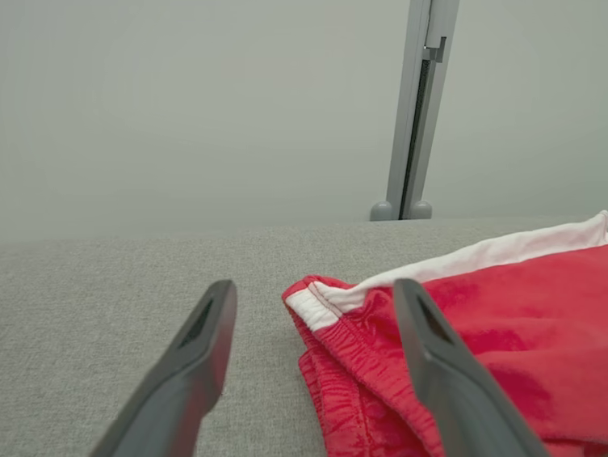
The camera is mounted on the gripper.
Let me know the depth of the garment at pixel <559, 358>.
14.3 cm
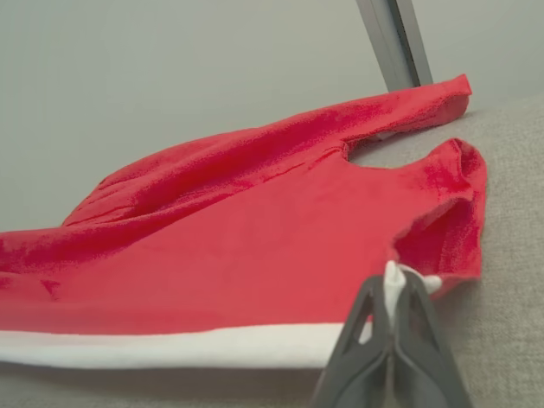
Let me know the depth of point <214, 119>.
74.1 cm
